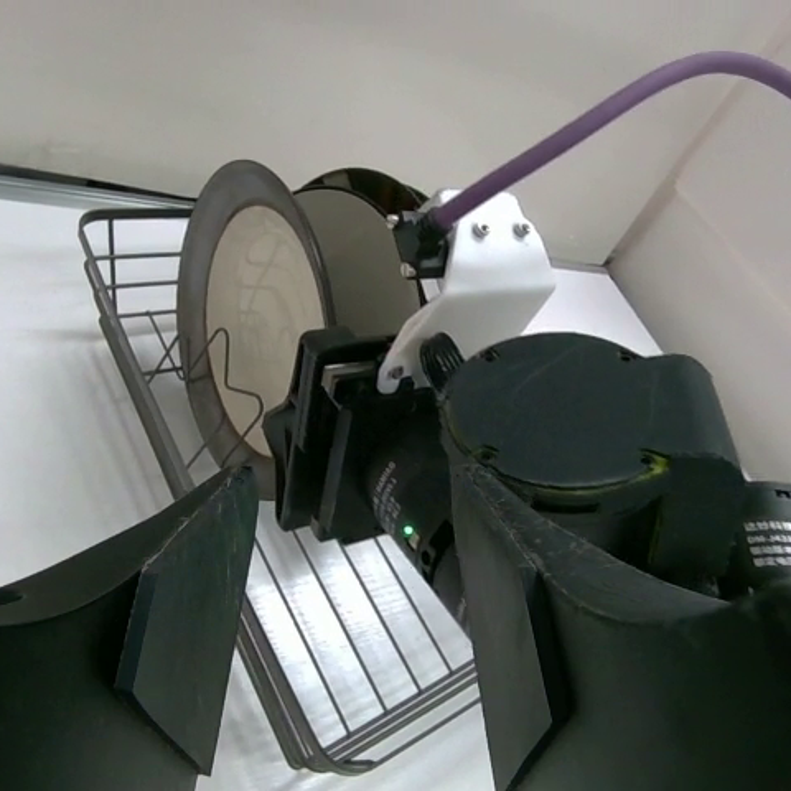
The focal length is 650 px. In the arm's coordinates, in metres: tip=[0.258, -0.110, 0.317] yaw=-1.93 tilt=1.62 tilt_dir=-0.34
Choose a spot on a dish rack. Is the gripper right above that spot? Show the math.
Dish rack: pixel (360, 666)
Where the gripper would land: (152, 772)
Error right in the image ≈ 0.124 m
Error up in the image ≈ 0.076 m
Image right, in the arm's axes = (cos(yaw), sin(yaw)) = (cos(-1.93), sin(-1.93)) = (-0.352, -0.936)
Image up, in the arm's axes = (-sin(yaw), cos(yaw)) = (0.936, -0.352)
Move = error right × image right + error up × image up = 0.124 × (-0.352, -0.936) + 0.076 × (0.936, -0.352) = (0.027, -0.143) m
New position = tip + move = (0.258, -0.110) + (0.027, -0.143) = (0.285, -0.253) m
Length of the move = √(0.027² + (-0.143)²) = 0.146 m
Lined up (within 0.02 m)? 0.146 ≥ 0.02, so no
